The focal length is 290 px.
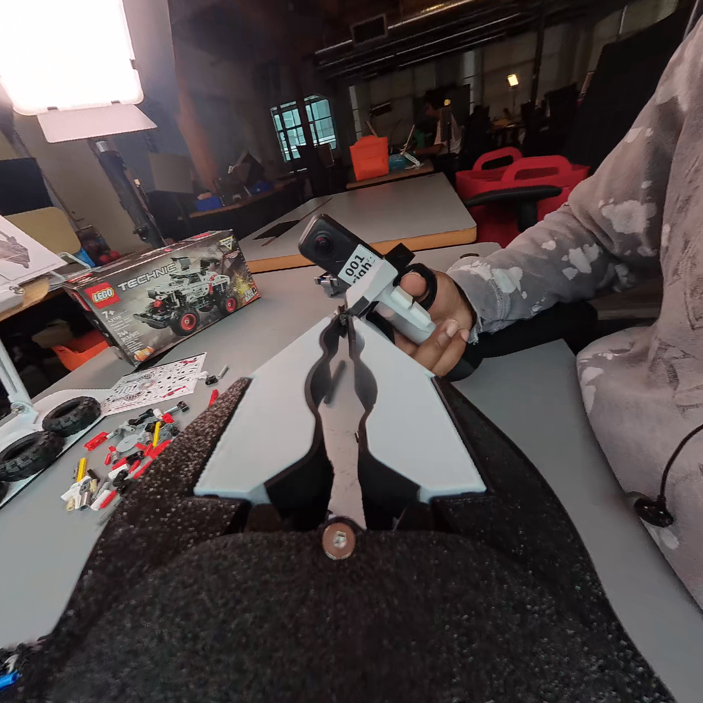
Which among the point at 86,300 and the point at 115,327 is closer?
the point at 86,300

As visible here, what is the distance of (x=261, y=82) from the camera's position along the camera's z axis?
4.397 meters

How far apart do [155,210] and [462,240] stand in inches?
118.22

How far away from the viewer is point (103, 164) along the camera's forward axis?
622 mm

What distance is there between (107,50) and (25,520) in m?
0.711

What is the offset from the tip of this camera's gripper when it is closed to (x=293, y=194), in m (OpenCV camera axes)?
(-0.813, -2.203, 4.006)

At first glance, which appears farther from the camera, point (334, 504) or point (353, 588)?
point (334, 504)

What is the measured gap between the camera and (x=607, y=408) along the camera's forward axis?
0.221 m

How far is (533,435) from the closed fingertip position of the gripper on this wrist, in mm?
194

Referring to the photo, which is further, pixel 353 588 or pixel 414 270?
pixel 414 270

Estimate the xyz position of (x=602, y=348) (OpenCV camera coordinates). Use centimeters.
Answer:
(23.4, -0.3, 27.5)

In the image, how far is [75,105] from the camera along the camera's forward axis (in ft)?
1.755

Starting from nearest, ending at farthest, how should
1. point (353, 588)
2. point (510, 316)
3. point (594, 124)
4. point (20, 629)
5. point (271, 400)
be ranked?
point (353, 588)
point (271, 400)
point (20, 629)
point (510, 316)
point (594, 124)

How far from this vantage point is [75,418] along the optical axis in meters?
0.353

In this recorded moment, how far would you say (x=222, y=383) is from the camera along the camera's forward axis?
1.304 feet

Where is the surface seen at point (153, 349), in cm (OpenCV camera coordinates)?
(-33.0, -0.3, 49.1)

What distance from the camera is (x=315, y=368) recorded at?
10.0 cm

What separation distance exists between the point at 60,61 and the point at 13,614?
0.744 metres

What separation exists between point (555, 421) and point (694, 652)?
0.457ft

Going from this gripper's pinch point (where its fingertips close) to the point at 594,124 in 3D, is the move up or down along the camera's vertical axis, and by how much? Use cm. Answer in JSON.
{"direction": "up", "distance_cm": 66.4}

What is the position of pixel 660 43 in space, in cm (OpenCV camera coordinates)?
(72.8, -72.6, 69.5)

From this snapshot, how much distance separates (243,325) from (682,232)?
21.11 inches

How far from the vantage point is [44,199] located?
1.479 m

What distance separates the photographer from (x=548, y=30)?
422.2 cm

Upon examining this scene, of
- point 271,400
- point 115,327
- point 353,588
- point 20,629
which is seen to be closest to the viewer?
point 353,588

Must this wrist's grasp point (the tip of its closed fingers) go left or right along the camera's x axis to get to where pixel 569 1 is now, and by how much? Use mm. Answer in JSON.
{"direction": "right", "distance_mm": 2926}

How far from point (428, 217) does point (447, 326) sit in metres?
0.652
